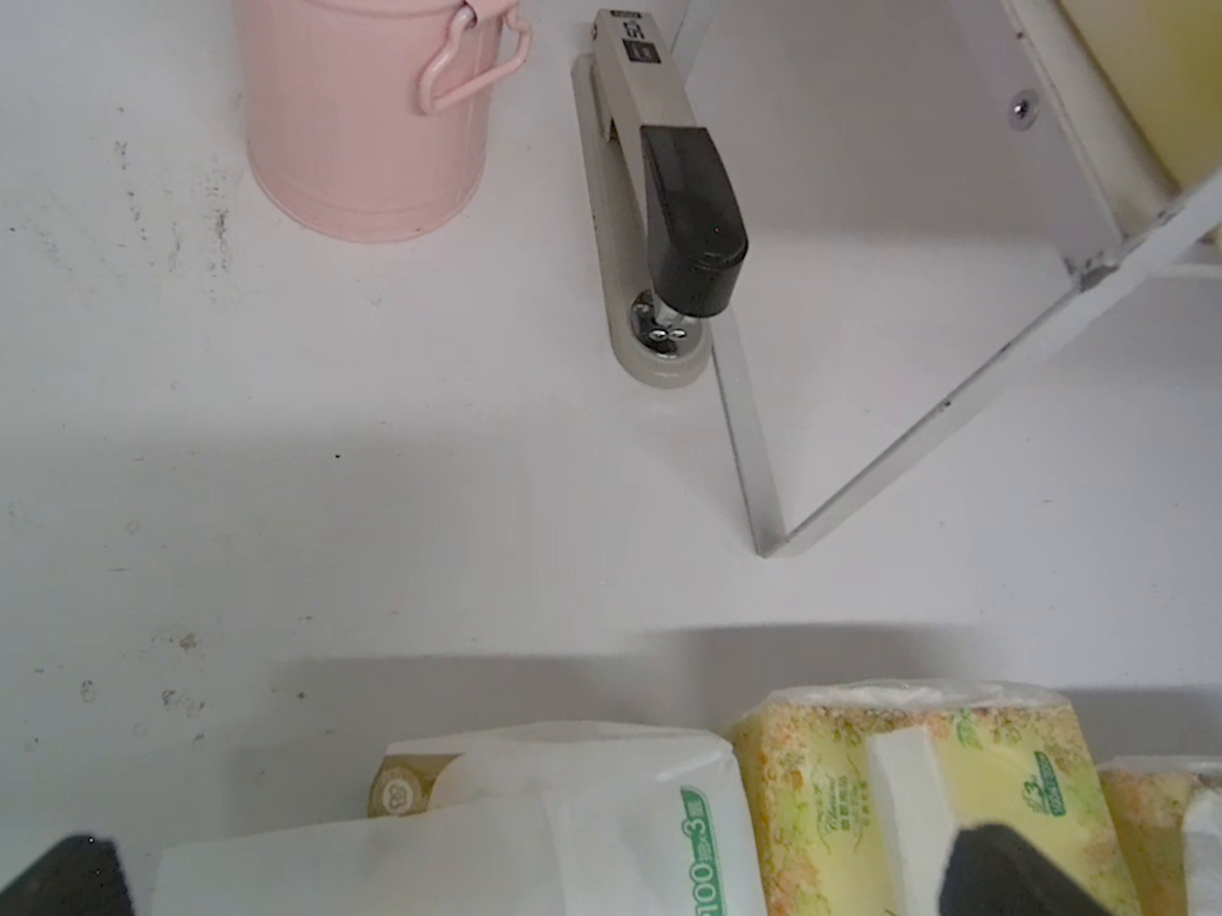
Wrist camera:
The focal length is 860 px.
- If the camera were centred on the soft yellow plastic tissue pack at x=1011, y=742 and should pan to centre the stapler, which pan direction would be an error, left or right?
- right
- If I'm looking into the lens and want the soft yellow plastic tissue pack moved next to the stapler, do I move it to my right or left?
- right
- If the image is covered over from the top downward, is the soft yellow plastic tissue pack hidden before the stapler?
- no
